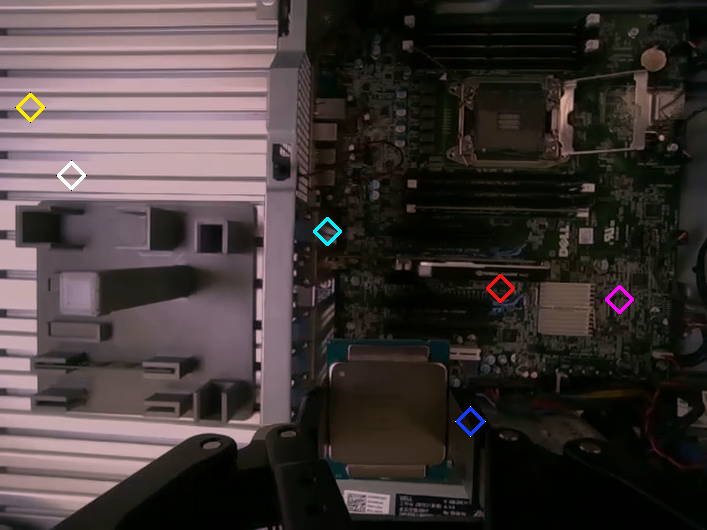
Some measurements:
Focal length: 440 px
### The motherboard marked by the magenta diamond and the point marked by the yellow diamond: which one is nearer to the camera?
The motherboard marked by the magenta diamond, by the look of it.

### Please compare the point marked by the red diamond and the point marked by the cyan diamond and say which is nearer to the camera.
The point marked by the cyan diamond, I think.

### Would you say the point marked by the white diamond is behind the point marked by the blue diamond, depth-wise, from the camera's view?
Yes.

